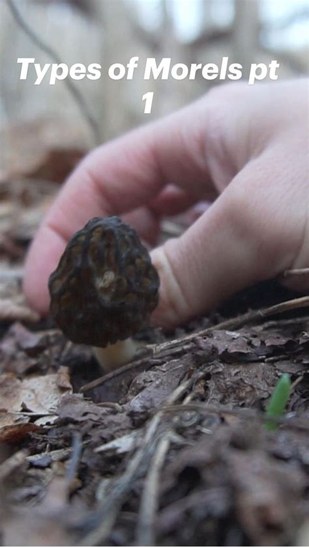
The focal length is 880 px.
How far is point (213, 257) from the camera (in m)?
0.257
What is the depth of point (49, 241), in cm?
33.5
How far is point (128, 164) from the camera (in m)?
0.325
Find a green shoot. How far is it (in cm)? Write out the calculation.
Location: (278, 400)
Edges: (268, 429), (287, 373)
Apparent span = sqrt((287 - 268)**2 + (429 - 373)**2) = 59 px
Real span ~ 1.3 cm
Depth = focal length * real span / apparent span = 880 * 1.3 / 59 = 19.4 cm
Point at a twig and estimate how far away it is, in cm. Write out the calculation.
Location: (133, 471)
Edges: (88, 545), (198, 371)
Apparent span = sqrt((198 - 88)**2 + (545 - 371)**2) = 206 px
Real span ~ 4.3 cm
Depth = focal length * real span / apparent span = 880 * 4.3 / 206 = 18.4 cm
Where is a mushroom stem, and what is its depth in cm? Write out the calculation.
Location: (116, 353)
Edges: (98, 360), (140, 345)
Apparent span = sqrt((140 - 98)**2 + (360 - 345)**2) = 45 px
Real span ~ 1.4 cm
Depth = focal length * real span / apparent span = 880 * 1.4 / 45 = 27.4 cm
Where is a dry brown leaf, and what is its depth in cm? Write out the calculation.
Location: (45, 391)
Edges: (24, 405), (68, 377)
Apparent span = sqrt((68 - 24)**2 + (405 - 377)**2) = 52 px
Real span ~ 1.5 cm
Depth = focal length * real span / apparent span = 880 * 1.5 / 52 = 25.4 cm
